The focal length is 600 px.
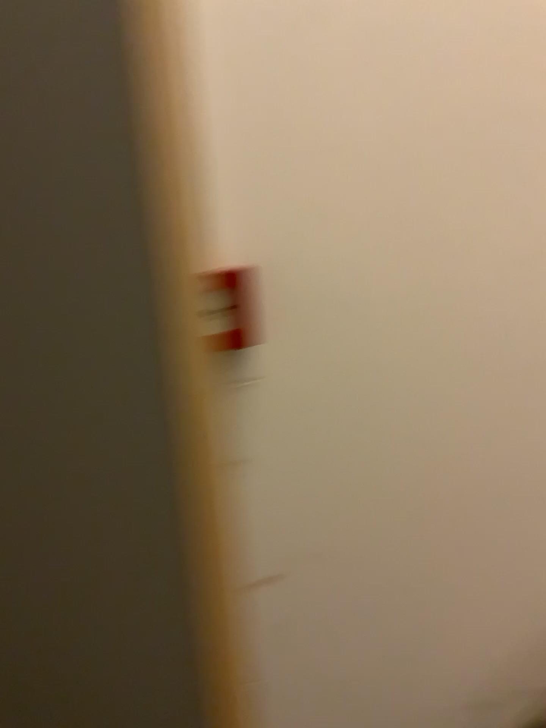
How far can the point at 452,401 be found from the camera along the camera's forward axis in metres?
0.75

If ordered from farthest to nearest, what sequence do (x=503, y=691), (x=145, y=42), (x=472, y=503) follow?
(x=503, y=691) > (x=472, y=503) > (x=145, y=42)

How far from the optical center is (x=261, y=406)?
72 centimetres

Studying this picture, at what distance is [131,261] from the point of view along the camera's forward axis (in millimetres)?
211

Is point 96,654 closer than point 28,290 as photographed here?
No

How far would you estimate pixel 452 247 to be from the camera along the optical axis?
716 mm

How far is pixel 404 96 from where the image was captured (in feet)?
2.23

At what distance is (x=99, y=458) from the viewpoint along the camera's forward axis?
230 millimetres

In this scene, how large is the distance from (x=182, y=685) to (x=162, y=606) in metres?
0.04

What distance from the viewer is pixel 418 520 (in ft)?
2.52

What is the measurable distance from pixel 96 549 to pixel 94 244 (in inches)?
4.7

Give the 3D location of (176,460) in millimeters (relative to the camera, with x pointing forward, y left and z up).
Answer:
(223, 35, -39)

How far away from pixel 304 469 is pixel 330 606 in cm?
19

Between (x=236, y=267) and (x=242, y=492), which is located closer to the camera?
(x=236, y=267)

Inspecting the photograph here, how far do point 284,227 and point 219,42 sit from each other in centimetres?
21

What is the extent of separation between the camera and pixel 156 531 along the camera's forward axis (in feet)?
0.75

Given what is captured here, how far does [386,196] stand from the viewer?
0.70 m

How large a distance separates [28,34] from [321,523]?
65 cm

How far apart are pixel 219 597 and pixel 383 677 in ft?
2.21

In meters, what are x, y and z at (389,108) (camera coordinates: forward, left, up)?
(0.68, -0.13, 0.28)

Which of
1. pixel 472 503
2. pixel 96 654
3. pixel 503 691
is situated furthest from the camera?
pixel 503 691

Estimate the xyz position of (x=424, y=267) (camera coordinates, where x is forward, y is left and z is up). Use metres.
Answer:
(0.71, -0.18, 0.10)

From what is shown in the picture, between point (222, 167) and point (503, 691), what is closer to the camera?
point (222, 167)
